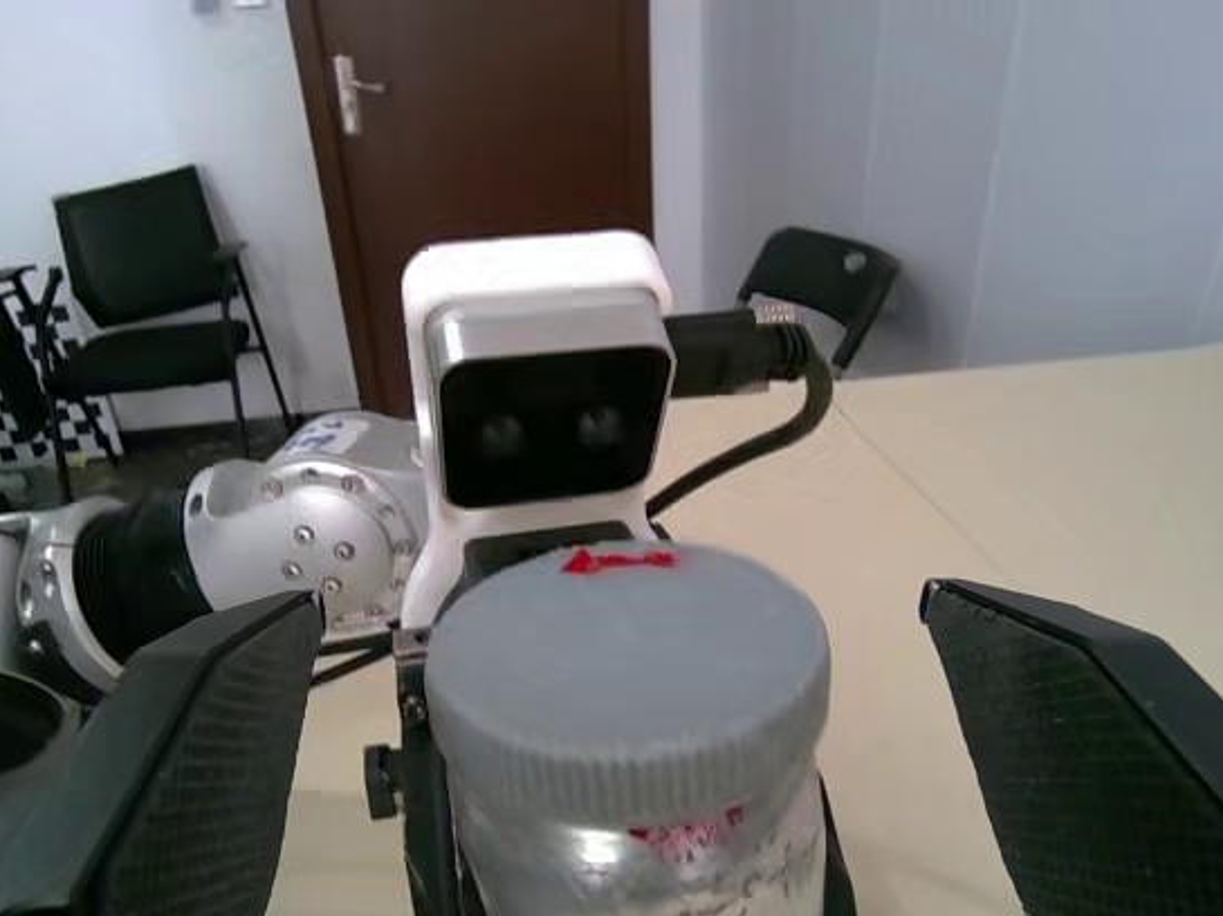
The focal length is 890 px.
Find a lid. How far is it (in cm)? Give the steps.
Pixel: (620, 683)
Endpoints: (427, 685), (829, 685)
Apparent size = 829 - 427 = 402 px
Real size: about 4.3 cm
Depth = focal length * real size / apparent size = 890 * 4.3 / 402 = 9.5 cm
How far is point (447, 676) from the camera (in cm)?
9.8
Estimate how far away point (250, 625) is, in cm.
8.5
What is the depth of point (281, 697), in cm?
8.7
